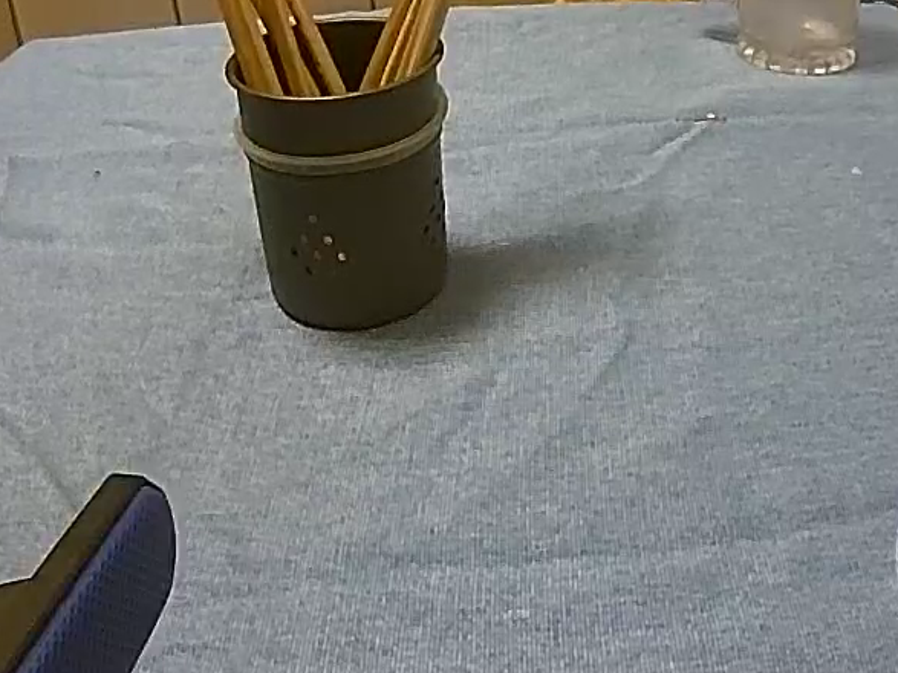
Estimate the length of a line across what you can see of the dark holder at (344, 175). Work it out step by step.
Actual size ~ 12.4 cm
Edge pixels: (324, 20), (386, 323)
Apparent size = sqrt((386 - 324)**2 + (323 - 20)**2) = 309 px
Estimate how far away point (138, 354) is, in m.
0.35
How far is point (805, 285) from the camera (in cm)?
37.3
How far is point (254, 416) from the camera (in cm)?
31.6
